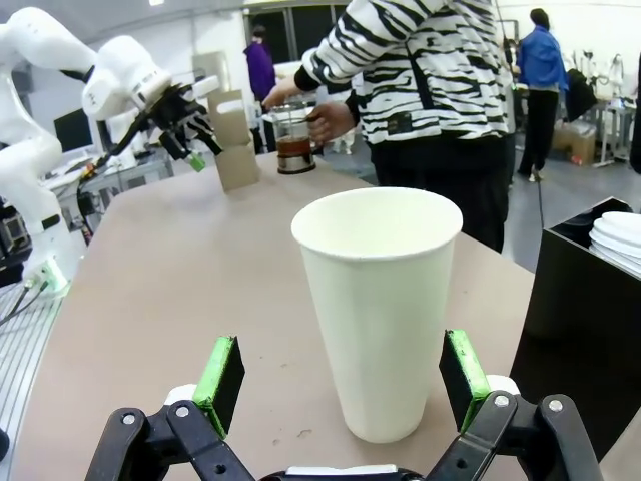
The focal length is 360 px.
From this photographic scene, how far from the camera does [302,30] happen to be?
5.94m

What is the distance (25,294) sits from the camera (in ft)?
2.27

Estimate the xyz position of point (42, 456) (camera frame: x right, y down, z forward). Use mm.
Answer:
(-258, 193, 224)

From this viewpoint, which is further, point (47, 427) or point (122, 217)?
point (122, 217)

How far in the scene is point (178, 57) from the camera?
5.52 metres

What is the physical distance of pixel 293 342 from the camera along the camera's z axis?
1.143 ft

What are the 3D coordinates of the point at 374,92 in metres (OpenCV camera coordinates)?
(0.106, -0.310, 0.676)

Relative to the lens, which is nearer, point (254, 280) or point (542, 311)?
point (542, 311)

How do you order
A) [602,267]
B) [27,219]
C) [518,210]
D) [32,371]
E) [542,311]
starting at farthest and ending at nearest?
1. [518,210]
2. [27,219]
3. [32,371]
4. [542,311]
5. [602,267]

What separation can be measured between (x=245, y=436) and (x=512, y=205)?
3.02m

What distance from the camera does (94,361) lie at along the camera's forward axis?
34.5 cm

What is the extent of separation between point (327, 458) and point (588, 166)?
4.73 metres

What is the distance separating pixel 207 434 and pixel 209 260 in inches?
18.40

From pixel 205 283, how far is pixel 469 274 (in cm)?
33.5

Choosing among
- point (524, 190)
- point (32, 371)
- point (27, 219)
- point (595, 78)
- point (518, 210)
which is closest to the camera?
point (32, 371)

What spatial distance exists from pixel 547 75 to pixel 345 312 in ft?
11.53

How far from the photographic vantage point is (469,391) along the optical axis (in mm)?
97

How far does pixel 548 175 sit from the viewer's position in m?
3.29

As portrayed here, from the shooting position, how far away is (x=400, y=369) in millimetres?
190

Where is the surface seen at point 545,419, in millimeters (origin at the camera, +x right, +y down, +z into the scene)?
(59, 45, 76)

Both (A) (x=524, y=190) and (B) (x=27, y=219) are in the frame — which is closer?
(B) (x=27, y=219)

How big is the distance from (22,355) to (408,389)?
802 millimetres

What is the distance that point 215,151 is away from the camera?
74.8 cm
